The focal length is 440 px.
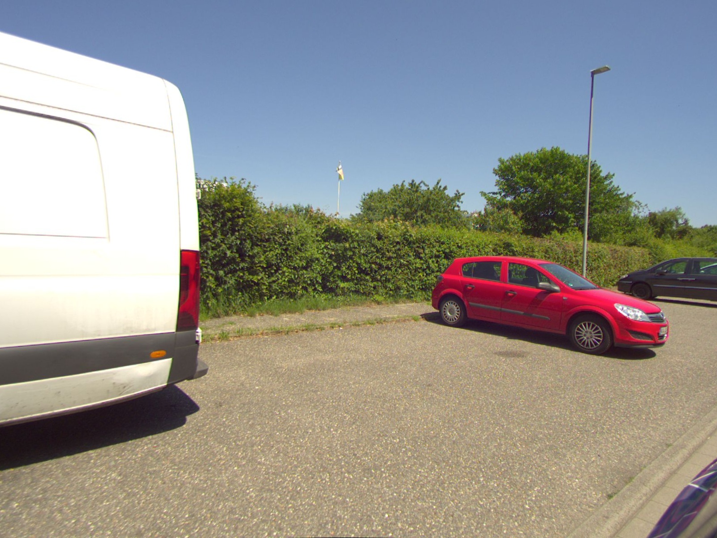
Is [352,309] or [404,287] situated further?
[404,287]

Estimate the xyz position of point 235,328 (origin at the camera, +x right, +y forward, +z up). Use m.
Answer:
(-1.95, 6.97, -0.91)

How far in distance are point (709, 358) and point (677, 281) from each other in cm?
1174

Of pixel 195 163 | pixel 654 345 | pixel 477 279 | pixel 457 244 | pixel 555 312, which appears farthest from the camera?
pixel 457 244

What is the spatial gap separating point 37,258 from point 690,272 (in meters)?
20.1

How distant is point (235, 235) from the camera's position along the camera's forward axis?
8.03m

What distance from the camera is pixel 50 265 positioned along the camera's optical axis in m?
2.65

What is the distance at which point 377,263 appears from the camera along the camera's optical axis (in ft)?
36.7

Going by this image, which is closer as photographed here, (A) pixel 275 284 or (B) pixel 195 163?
(B) pixel 195 163

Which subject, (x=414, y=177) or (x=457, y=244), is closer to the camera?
(x=457, y=244)

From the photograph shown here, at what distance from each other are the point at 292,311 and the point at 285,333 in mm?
1643

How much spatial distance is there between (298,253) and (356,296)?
1918 mm

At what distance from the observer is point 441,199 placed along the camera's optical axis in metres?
28.3

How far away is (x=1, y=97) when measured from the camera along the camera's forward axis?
8.23ft

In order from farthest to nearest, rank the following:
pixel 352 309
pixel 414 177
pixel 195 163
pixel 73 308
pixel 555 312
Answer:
pixel 414 177 > pixel 352 309 > pixel 555 312 > pixel 195 163 > pixel 73 308

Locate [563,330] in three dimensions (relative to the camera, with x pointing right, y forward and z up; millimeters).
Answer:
(3439, 7575, -986)

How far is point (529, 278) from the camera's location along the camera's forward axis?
26.8ft

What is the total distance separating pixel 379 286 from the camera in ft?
36.8

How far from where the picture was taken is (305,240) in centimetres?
967

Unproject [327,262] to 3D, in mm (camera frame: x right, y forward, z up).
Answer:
(-690, 9932, 130)

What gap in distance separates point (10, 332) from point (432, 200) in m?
28.5

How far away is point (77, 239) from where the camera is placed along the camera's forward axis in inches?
109

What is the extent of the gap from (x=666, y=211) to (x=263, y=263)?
4212 cm
